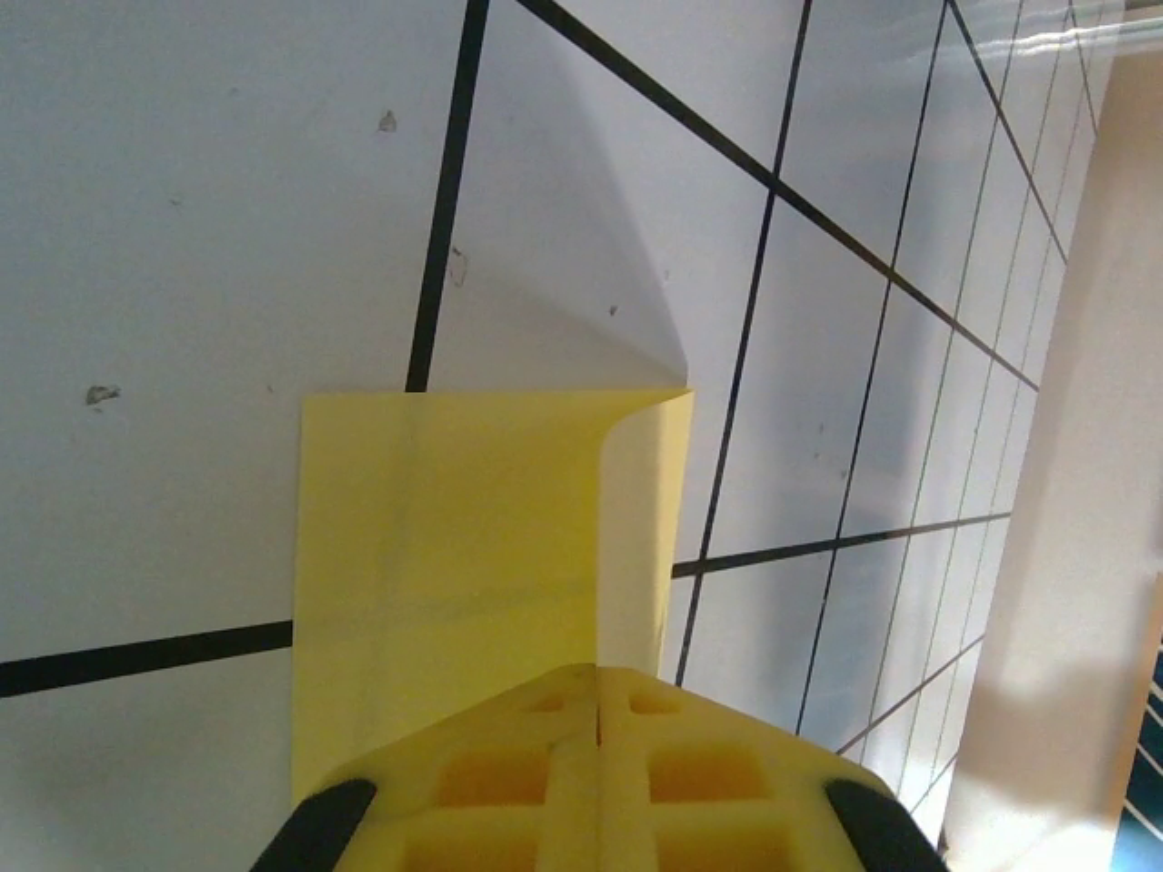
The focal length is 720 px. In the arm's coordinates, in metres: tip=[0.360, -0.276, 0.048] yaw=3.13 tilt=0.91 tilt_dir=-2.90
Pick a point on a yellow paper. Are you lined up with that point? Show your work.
Yellow paper: pixel (469, 518)
Going straight down, the gripper lands at: (410, 615)
Gap right in the picture ≈ 0.013 m
Gap up in the picture ≈ 0.013 m
Picture right, in the arm's axes = (cos(yaw), sin(yaw)) = (cos(3.13), sin(3.13)) = (-1.000, 0.012)
Picture up, in the arm's axes = (-sin(yaw), cos(yaw)) = (-0.012, -1.000)
Move = gap right · picture right + gap up · picture up = 0.013 · (-1.000, 0.012) + 0.013 · (-0.012, -1.000) = (-0.013, -0.013) m
Goal = tip + move = (0.360, -0.276) + (-0.013, -0.013) = (0.347, -0.289) m
Distance to move = √((-0.013)² + (-0.013)²) = 0.018 m
Lined up (within 0.02 m)? 0.018 < 0.02, so yes
